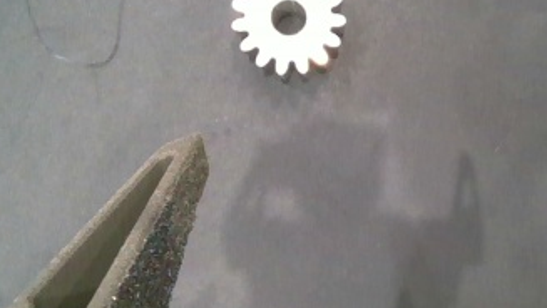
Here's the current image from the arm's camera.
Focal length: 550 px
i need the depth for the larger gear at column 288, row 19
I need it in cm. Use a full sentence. Along the camera's viewing axis, the larger gear at column 288, row 19 is 26.2cm out.
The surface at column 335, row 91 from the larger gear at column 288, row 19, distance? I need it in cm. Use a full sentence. Measured in 3D, the distance from the surface at column 335, row 91 to the larger gear at column 288, row 19 is 4.1cm.
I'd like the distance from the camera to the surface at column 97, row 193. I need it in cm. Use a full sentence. Looking through the camera, the surface at column 97, row 193 is about 28.6cm away.
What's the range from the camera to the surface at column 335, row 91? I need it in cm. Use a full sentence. The distance between the lens and the surface at column 335, row 91 is 27.0cm.
